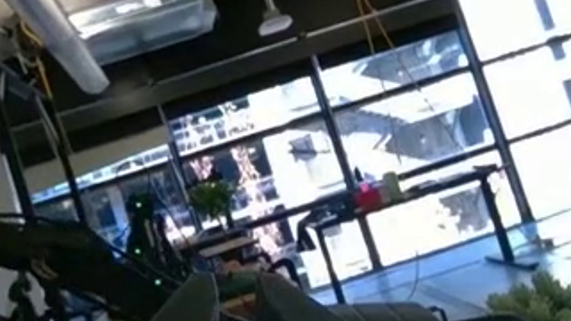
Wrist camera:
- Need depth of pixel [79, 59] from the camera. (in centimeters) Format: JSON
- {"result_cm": 334.9}
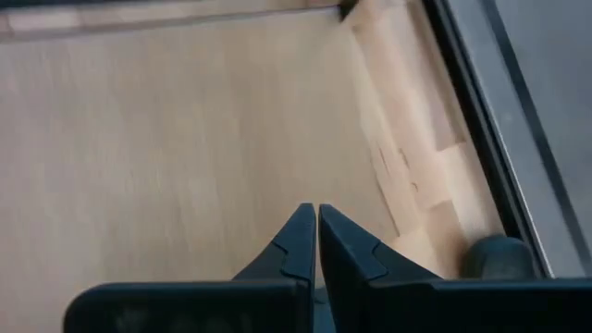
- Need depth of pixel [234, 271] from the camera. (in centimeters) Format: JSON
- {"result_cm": 27.5}
